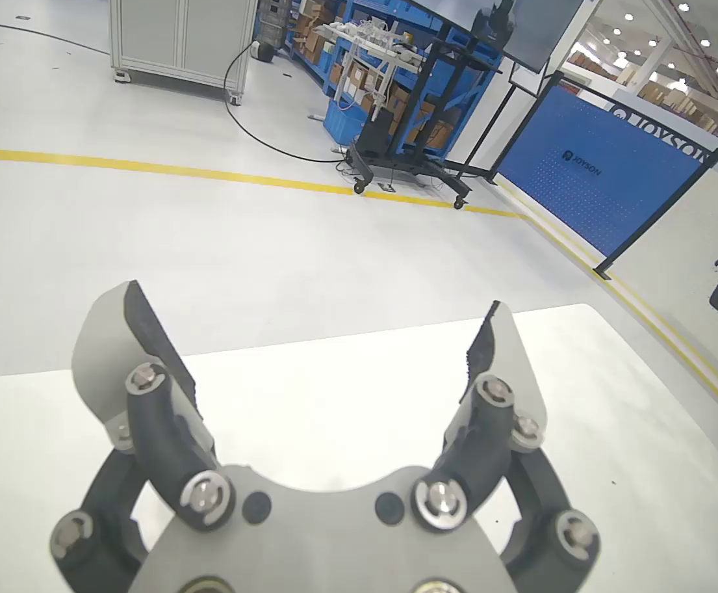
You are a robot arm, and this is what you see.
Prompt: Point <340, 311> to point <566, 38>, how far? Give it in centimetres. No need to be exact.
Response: 325 cm.

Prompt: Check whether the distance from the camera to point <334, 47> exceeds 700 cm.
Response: Nope.

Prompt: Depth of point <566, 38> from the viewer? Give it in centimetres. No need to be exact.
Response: 262 cm.

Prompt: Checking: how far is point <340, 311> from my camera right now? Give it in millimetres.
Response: 1282 mm.

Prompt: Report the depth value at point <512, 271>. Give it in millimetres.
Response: 2167 mm.

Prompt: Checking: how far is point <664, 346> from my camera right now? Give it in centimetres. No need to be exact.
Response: 233 cm.

